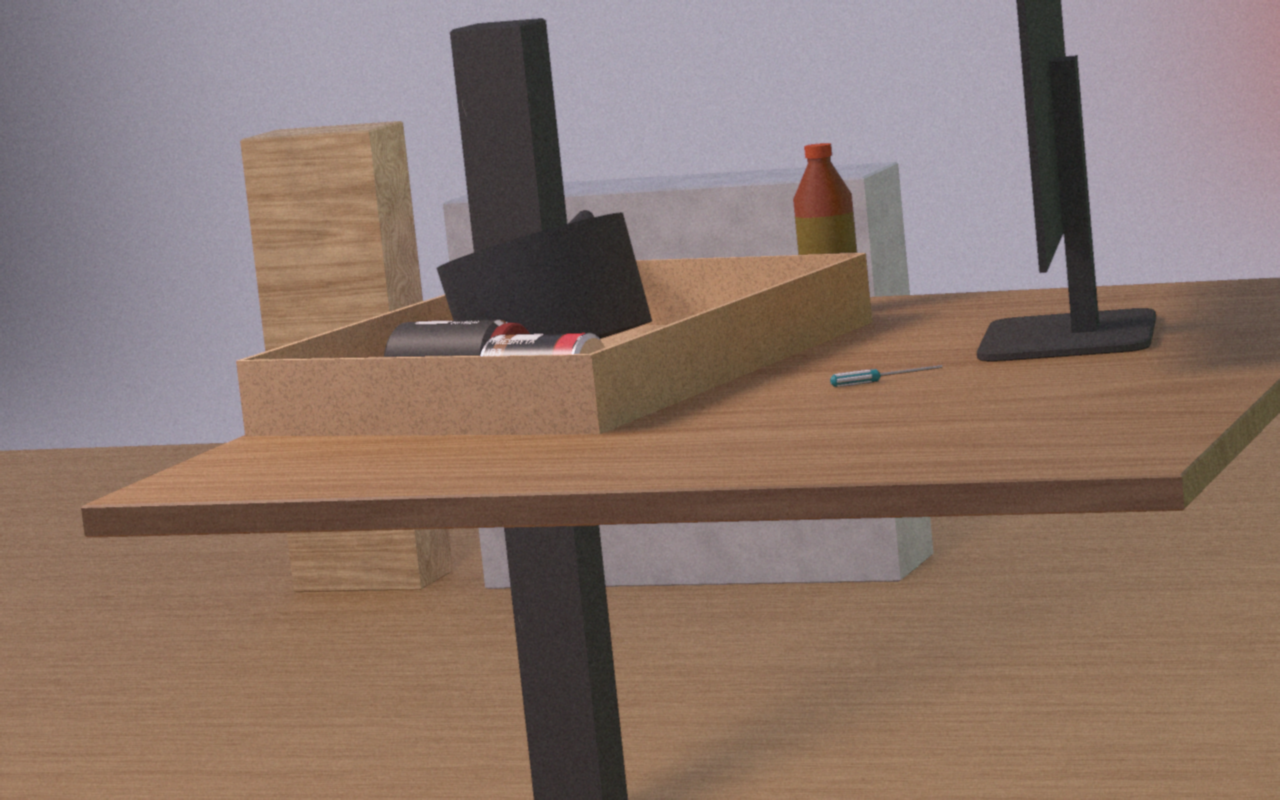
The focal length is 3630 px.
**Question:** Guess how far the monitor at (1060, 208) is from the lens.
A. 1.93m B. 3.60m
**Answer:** B.

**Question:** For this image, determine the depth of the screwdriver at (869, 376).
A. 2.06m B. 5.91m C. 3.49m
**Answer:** C.

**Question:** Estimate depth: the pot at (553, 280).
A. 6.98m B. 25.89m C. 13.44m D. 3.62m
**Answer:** D.

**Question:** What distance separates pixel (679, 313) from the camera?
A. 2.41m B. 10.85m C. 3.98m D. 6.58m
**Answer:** C.

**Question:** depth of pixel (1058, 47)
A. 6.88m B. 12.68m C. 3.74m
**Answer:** C.

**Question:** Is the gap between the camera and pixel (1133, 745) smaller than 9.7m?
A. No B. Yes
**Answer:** B.

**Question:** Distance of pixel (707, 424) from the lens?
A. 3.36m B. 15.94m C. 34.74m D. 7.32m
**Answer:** A.

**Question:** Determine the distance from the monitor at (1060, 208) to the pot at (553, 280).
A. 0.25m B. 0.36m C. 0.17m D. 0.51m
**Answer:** D.

